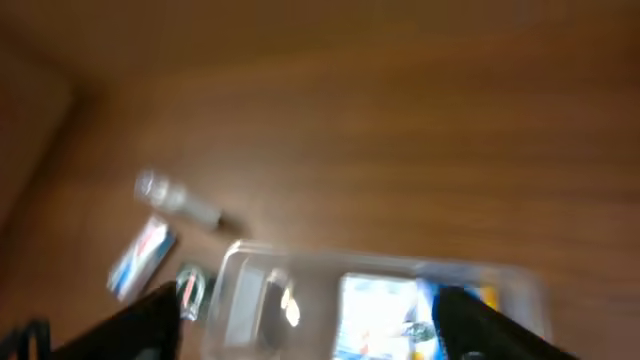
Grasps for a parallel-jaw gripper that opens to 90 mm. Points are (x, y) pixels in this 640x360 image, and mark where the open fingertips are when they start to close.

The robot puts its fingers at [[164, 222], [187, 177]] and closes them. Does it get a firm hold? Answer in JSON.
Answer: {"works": false, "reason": "misses"}

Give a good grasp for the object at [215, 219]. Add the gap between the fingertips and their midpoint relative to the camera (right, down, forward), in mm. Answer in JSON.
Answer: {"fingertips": [[154, 219], [177, 175]], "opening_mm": 68, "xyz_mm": [-211, 25, 452]}

